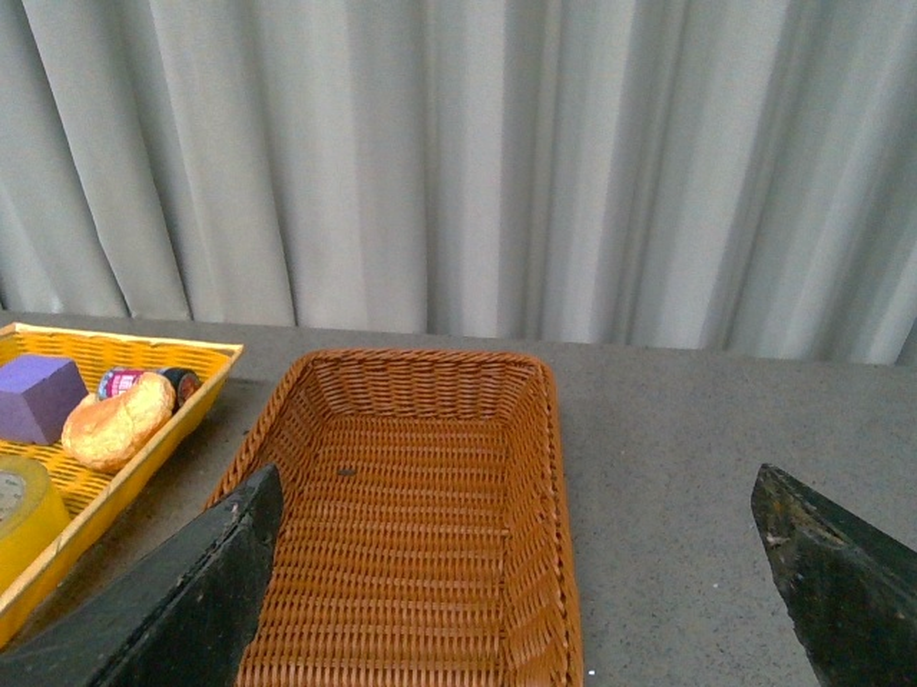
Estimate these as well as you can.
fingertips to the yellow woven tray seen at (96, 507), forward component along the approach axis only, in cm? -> 20.6
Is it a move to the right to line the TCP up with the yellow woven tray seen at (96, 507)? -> no
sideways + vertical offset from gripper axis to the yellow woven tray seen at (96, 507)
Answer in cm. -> left 25.9, then down 21.9
